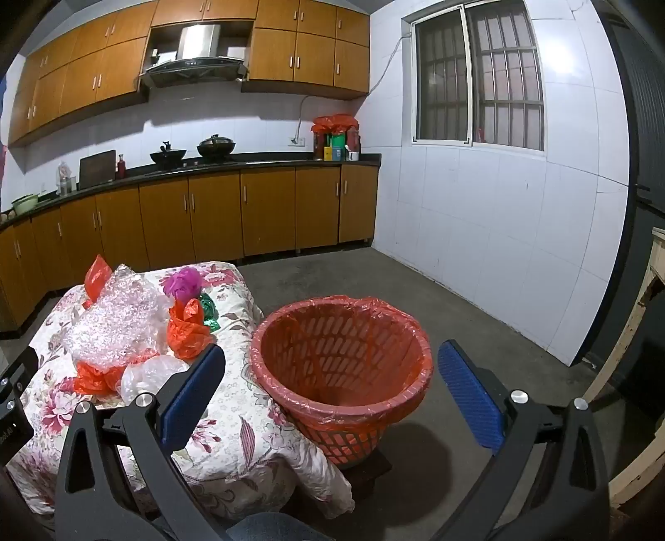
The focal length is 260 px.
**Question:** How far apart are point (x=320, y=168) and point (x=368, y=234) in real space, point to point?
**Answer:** 0.76 m.

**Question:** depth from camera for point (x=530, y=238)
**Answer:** 1.04 m.

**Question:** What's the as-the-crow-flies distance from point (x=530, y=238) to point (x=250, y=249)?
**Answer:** 1.87 m.

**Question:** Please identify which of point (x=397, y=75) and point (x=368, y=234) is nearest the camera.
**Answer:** Point (x=397, y=75).

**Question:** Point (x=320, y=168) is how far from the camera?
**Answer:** 1.88 m.

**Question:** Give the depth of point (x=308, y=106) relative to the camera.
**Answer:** 2.14 m.

